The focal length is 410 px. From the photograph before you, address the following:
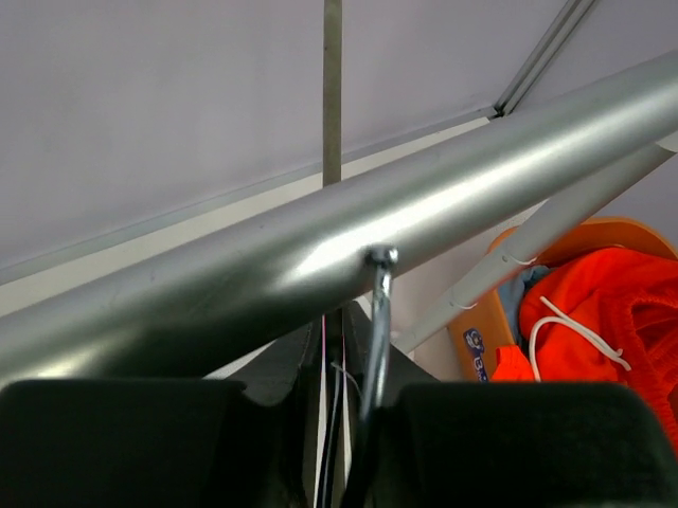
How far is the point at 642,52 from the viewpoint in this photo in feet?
1.99

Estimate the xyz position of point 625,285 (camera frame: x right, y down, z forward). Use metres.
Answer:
(0.353, 0.034, 0.507)

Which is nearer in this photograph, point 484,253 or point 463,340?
point 463,340

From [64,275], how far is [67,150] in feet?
0.62

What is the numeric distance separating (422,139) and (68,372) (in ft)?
2.41

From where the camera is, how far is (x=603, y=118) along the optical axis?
10.7 cm

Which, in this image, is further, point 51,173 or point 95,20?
point 51,173

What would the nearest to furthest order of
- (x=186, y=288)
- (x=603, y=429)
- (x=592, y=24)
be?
(x=603, y=429) < (x=186, y=288) < (x=592, y=24)

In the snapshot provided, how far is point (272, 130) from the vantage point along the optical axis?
0.56 meters

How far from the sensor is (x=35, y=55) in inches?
12.92

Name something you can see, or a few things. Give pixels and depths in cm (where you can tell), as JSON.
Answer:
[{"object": "rail", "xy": [445, 201], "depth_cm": 9.2}, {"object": "hook", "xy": [378, 319]}]

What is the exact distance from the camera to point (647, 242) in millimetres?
522

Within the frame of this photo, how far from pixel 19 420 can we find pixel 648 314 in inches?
24.39

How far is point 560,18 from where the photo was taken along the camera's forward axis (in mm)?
664

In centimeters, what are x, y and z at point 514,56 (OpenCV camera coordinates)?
(29.9, -34.7, 70.5)

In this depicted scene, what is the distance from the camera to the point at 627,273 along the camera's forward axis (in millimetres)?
512

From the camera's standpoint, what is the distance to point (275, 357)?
92 millimetres

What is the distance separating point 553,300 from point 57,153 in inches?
22.61
